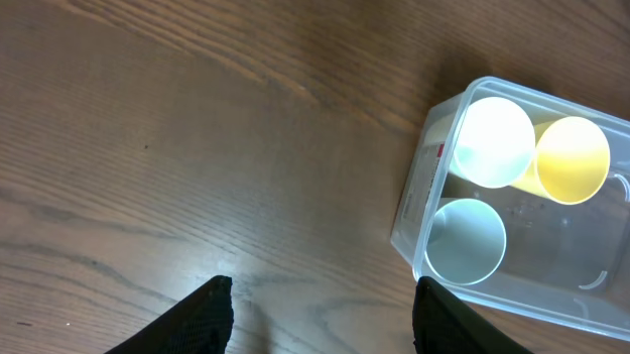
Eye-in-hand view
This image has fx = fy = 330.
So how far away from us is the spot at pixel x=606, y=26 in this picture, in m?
Estimated at 0.377 metres.

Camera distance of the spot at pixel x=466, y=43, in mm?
361 millimetres from the camera.

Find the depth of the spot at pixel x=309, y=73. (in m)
Roughly 0.346 metres from the viewpoint.

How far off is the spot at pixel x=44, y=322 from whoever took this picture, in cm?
About 33.5 centimetres.

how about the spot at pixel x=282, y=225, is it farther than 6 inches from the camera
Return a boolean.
True

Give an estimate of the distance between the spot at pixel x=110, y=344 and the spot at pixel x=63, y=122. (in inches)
~9.2 inches

